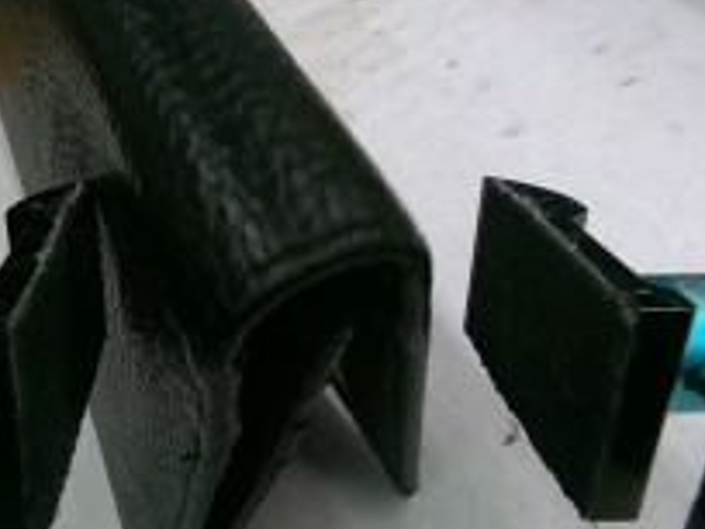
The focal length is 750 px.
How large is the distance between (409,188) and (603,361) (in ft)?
0.357

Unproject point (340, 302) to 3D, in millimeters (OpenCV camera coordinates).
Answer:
(-2, 4, 88)

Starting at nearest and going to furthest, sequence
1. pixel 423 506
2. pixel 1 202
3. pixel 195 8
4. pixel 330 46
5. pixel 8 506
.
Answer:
1. pixel 8 506
2. pixel 195 8
3. pixel 423 506
4. pixel 1 202
5. pixel 330 46

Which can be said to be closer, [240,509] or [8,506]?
[8,506]

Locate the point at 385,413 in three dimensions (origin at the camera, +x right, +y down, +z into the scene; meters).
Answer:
(0.004, 0.020, 0.104)

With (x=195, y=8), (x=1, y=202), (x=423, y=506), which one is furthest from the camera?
(x=1, y=202)

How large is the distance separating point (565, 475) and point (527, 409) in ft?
0.034

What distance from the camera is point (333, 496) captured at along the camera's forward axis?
5.53 inches

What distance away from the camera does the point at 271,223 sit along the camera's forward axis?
0.256 feet

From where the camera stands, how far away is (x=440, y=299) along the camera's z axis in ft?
0.547

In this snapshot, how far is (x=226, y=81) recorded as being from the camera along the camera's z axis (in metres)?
0.090

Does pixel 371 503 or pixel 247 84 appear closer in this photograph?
pixel 247 84

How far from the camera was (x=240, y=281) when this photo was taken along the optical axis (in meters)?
0.075

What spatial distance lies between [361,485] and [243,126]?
3.18 inches

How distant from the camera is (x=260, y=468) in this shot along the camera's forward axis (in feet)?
0.321

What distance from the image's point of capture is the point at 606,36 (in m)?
0.215

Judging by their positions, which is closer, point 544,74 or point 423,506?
point 423,506

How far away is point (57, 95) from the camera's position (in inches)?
5.06

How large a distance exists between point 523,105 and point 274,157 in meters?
0.132

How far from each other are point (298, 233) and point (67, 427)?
0.038 m

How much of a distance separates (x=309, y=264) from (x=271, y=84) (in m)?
0.027

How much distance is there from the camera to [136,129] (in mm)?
89

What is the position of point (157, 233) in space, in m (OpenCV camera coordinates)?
(-0.022, -0.004, 0.084)
